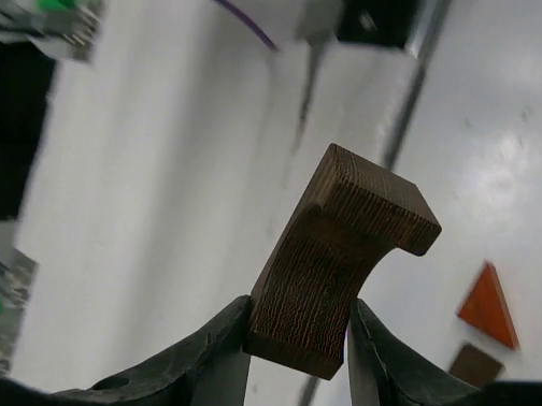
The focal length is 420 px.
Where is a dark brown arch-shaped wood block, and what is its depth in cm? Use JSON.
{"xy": [357, 212], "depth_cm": 10.8}
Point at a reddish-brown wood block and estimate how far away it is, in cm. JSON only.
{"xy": [484, 310], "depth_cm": 27.9}
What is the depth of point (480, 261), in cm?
30.7
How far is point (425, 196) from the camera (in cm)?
33.2
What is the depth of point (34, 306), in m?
0.642
